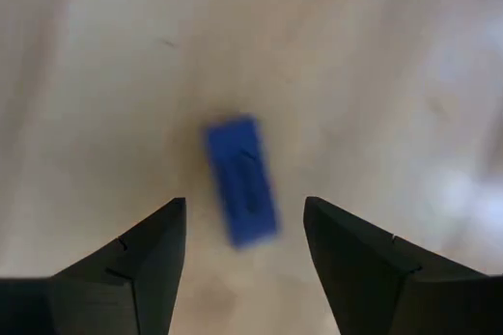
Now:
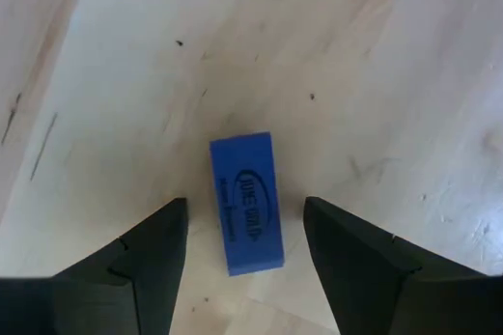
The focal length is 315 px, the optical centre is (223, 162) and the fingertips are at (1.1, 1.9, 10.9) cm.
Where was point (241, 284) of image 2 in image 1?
[246, 258]
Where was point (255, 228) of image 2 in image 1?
[253, 202]
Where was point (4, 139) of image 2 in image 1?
[3, 143]
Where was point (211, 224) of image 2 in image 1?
[212, 207]
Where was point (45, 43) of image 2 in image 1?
[38, 50]
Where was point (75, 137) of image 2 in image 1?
[75, 138]
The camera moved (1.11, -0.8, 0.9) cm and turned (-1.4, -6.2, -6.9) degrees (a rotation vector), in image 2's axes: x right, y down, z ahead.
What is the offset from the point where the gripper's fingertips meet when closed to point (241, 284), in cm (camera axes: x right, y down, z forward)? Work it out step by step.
Match in image 1: (246, 258)
Lens distortion: small
Without the rotation = (246, 258) rotated by (1.4, 6.2, 6.9) degrees = (269, 255)
Parallax in y = 255 - 284 = -29 px
Pixels from centre = 255 - 162 = 93 px
Depth = (focal length * move down - pixels from centre * move ahead) / parallax = (315 * (-0.8) - 93 * 0.9) / (-29) = (-252 - 83.7) / (-29) = -335.7 / (-29) = 11.6 cm
Right of the camera = (x - centre x) * depth / focal length = (241 - 223) * 11.6 / 315 = 0.7 cm
Down from the camera = (y - centre y) * depth / focal length = (284 - 162) * 11.6 / 315 = 4.5 cm
Offset = (right, down, depth) - fingertips = (0.7, 4.5, 11.6) - (1.1, 1.9, 10.9) = (-0.4, 2.6, 0.7) cm
Would closing now pinch that exact spot? no
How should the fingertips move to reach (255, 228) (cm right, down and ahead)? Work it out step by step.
Match in image 1: (253, 202)
Lens distortion: small
Without the rotation = (253, 202) rotated by (1.4, 6.2, 6.9) degrees = (283, 200)
Parallax in x = 283 - 255 = 28 px
Pixels from centre = 283 - 223 = 60 px
Depth = (focal length * move right - pixels from centre * move ahead) / parallax = (315 * 1.11 - 60 * 0.9) / 28 = (349.65 - 54) / 28 = 295.65 / 28 = 10.6 cm
Right of the camera = (x - centre x) * depth / focal length = (255 - 223) * 10.6 / 315 = 1.1 cm
Down from the camera = (y - centre y) * depth / focal length = (228 - 162) * 10.6 / 315 = 2.2 cm
Offset = (right, down, depth) - fingertips = (1.1, 2.2, 10.6) - (1.1, 1.9, 10.9) = (0.0, 0.3, -0.3) cm
Would closing now pinch that exact spot? yes
